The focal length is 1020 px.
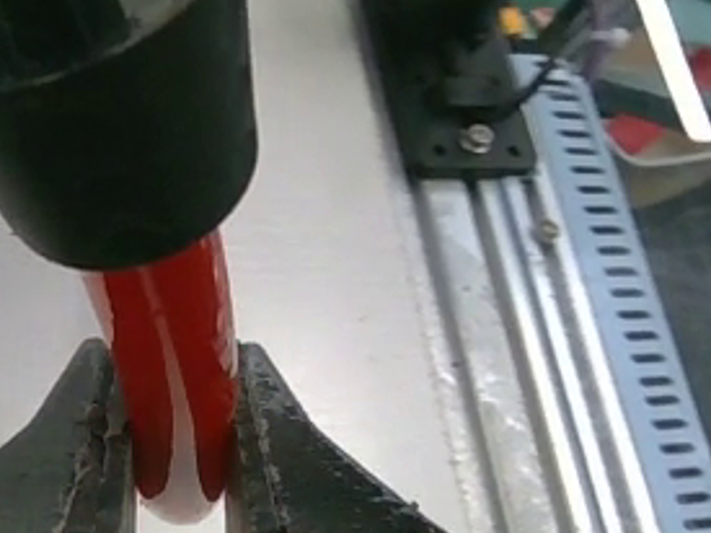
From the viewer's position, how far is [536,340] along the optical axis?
473mm

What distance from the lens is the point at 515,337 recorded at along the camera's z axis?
47.0 centimetres

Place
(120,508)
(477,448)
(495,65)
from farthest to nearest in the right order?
(495,65) → (477,448) → (120,508)

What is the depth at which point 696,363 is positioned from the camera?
502 millimetres

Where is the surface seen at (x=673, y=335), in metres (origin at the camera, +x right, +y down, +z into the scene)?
(0.146, 0.032, 0.504)

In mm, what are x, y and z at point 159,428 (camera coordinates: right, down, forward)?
(-22, 18, 113)

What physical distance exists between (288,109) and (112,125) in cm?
40.2

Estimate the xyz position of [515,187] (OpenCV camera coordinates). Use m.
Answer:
(0.075, -0.038, 0.506)

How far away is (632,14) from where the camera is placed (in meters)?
0.592

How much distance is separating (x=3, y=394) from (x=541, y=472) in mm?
226

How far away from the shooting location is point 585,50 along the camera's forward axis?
566mm

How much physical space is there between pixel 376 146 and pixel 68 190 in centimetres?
40.8

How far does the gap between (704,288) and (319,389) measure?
0.214m

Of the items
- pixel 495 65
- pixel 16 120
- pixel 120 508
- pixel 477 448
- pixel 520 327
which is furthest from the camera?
pixel 495 65

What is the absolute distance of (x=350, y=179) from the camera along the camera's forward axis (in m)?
0.468

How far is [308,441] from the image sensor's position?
4.09 inches

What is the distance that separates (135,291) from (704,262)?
47.7 centimetres

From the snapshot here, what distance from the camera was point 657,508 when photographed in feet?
1.510

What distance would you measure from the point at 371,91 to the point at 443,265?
92 millimetres

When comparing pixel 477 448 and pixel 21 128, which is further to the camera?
pixel 477 448

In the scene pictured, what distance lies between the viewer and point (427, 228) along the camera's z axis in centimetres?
47.6

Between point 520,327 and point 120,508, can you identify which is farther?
point 520,327
